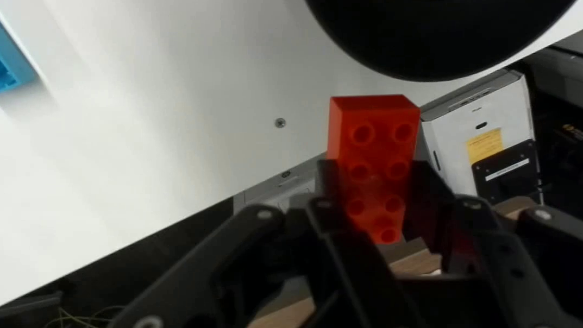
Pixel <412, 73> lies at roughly 22.0 cm from the camera.
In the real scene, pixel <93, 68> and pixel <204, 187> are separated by 11.0 cm, point to point.
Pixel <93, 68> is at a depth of 26.0 cm.
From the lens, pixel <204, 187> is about 30.6 cm away.
